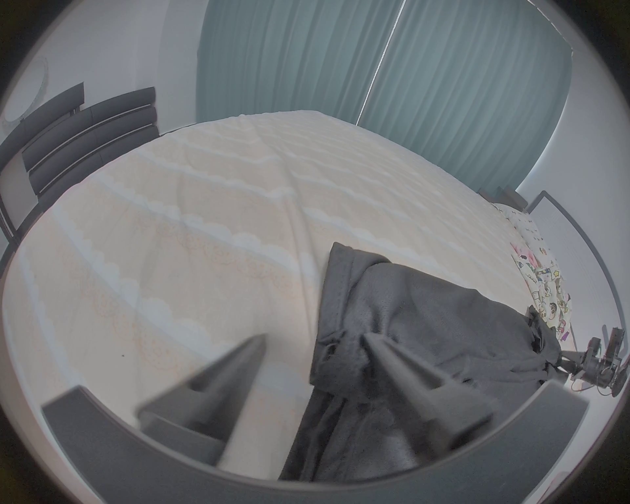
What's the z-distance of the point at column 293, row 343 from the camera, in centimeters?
9.3 cm
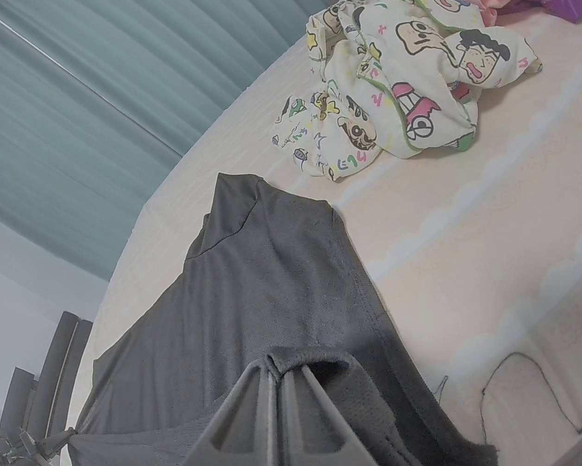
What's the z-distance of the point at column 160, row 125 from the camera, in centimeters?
132.1 cm
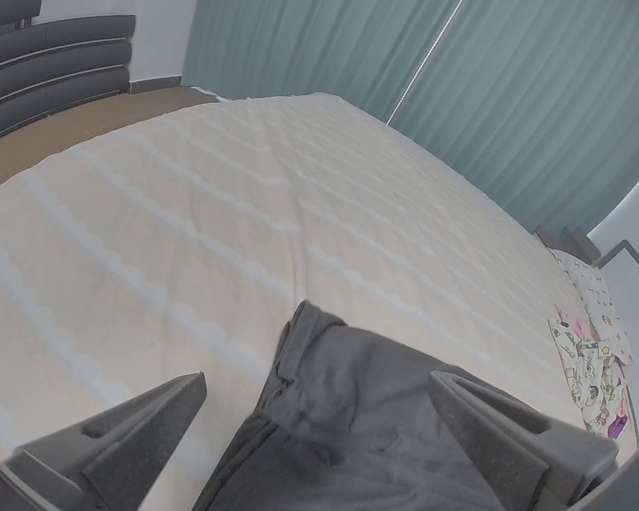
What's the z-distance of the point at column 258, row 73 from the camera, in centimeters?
141.9 cm
